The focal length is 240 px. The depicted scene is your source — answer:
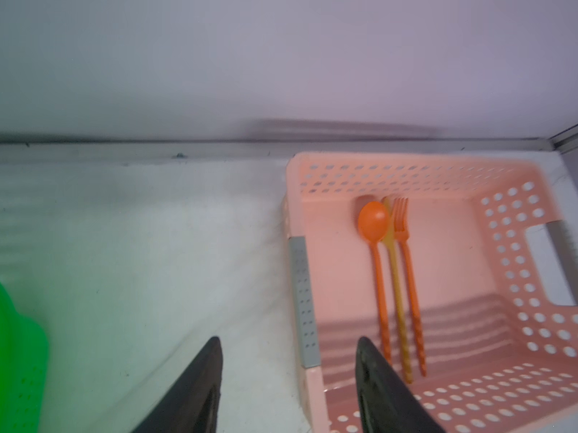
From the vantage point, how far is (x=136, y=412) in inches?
7.67

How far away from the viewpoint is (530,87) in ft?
0.992

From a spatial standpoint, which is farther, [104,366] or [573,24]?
[573,24]

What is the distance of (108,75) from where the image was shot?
190 mm

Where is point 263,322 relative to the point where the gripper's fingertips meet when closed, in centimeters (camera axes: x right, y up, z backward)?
(-2.4, -4.3, -13.5)

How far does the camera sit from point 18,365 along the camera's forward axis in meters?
0.166

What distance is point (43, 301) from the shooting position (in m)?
0.200

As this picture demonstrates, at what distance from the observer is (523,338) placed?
0.281 m

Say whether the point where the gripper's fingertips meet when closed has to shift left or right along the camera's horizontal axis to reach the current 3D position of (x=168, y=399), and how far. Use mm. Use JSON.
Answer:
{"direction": "left", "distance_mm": 33}

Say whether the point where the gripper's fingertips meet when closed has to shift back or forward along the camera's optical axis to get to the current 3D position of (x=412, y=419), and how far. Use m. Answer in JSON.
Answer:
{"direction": "back", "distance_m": 0.036}

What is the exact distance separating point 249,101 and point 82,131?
0.165 meters

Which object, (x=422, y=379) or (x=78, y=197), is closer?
(x=78, y=197)

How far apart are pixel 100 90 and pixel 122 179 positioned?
74 millimetres

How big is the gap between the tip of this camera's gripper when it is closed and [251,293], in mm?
145

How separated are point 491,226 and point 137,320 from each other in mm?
408

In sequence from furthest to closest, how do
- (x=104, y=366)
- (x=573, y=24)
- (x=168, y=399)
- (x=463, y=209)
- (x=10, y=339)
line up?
(x=463, y=209) > (x=573, y=24) > (x=104, y=366) > (x=10, y=339) > (x=168, y=399)

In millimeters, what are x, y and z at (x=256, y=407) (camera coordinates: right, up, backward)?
(-28, -154, -213)

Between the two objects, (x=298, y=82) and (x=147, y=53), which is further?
(x=298, y=82)

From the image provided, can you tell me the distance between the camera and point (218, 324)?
222mm

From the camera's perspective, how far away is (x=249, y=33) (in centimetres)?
17.8

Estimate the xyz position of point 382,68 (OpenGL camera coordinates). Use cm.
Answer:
(9.0, 13.3, -23.0)

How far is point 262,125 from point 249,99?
1.60 inches

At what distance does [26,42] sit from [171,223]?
0.149 meters

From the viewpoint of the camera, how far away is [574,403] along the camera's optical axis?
0.645 feet

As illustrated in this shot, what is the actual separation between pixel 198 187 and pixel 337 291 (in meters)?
0.175

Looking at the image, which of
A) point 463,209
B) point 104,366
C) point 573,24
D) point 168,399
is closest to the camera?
point 168,399

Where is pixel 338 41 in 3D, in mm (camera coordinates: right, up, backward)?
(40, 134, -196)
